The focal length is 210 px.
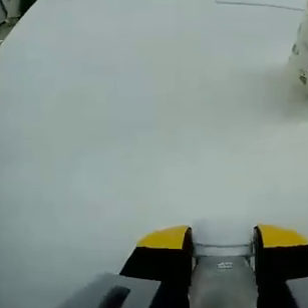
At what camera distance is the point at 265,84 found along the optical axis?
0.171 m

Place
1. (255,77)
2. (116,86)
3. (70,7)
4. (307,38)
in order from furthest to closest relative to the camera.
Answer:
(70,7)
(116,86)
(255,77)
(307,38)

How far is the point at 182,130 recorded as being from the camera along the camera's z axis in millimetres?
168

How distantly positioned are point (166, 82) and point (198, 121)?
0.051 m

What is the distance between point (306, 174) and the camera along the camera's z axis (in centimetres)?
13.2

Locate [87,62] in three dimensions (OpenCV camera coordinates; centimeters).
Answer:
(-8.5, -10.2, 22.7)

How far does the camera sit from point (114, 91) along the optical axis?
0.649 ft

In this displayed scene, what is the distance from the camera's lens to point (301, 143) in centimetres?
14.2

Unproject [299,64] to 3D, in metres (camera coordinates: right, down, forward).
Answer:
(0.121, -0.078, 0.138)

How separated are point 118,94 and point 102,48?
0.085 meters

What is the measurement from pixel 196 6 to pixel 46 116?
0.795 ft

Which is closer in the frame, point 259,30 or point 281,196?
point 281,196

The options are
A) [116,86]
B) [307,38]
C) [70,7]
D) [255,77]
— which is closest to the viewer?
[307,38]

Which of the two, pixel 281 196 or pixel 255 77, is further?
pixel 255 77

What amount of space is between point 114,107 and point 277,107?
148 mm

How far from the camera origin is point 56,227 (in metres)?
0.156

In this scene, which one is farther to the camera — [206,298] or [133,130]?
[133,130]

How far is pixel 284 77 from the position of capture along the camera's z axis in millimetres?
171

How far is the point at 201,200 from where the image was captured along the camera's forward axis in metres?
0.143

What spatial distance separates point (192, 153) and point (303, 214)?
97 millimetres

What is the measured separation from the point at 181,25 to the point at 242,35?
0.078 m

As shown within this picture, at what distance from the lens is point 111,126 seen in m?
0.182

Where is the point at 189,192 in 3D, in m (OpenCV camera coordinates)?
(0.024, 0.027, 0.147)
